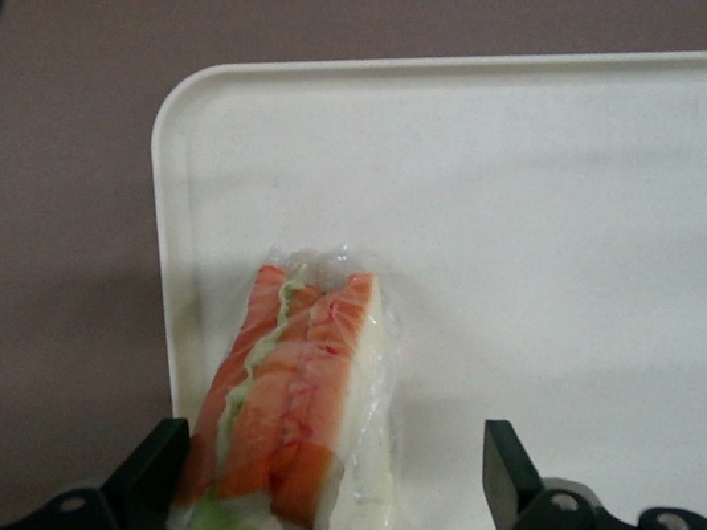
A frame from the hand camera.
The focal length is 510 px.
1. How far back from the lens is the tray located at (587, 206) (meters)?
Approx. 0.221 meters
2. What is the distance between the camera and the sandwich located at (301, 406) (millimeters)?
Approx. 155 millimeters
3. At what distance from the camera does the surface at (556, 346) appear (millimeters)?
Approx. 227 millimeters
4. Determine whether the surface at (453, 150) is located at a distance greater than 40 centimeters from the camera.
No
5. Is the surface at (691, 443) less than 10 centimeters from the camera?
No
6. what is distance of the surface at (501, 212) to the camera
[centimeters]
Approx. 22.2 centimeters
